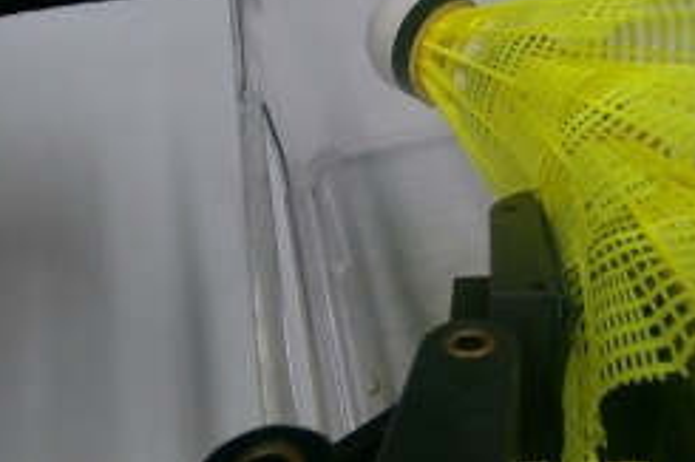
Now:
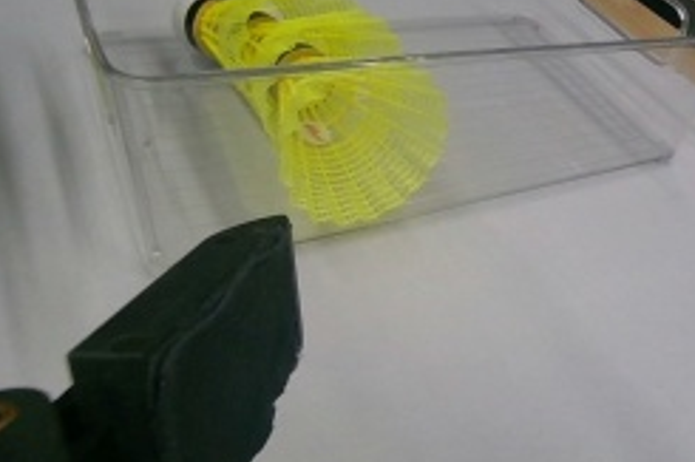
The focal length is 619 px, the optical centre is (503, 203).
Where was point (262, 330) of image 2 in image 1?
on the gripper
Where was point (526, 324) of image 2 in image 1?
out of view
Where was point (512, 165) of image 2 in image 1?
out of view
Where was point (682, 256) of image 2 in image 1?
out of view
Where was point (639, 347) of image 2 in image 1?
out of view
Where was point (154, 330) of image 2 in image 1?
on the gripper
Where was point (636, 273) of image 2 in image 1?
out of view
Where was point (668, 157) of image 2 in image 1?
out of view
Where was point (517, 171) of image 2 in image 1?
out of view
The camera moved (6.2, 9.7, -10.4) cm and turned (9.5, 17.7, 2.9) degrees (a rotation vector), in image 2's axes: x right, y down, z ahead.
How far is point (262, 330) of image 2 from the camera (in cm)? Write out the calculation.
Same point in image 1: it moves with the camera, so can't triangulate
Estimated depth ≈ 7.8 cm
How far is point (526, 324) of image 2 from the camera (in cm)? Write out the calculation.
Same point in image 1: out of view, so can't triangulate
Estimated depth ≈ 22.7 cm
